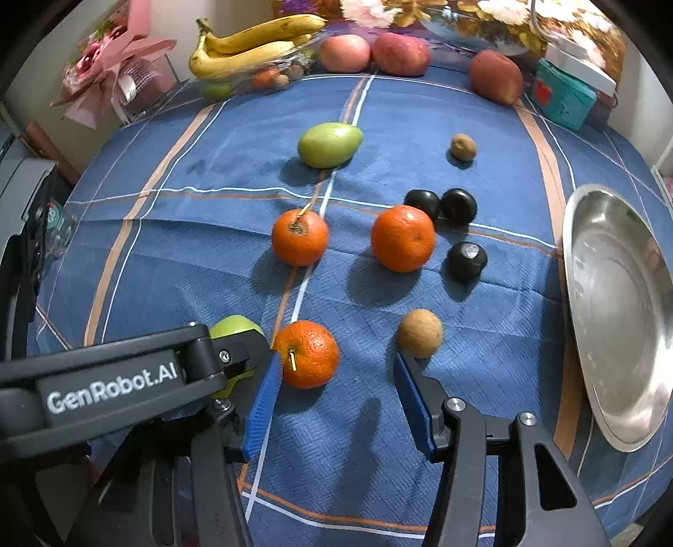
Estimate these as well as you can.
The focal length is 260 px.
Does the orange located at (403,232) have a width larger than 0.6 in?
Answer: Yes
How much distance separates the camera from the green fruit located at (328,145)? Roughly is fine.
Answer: Around 7 in
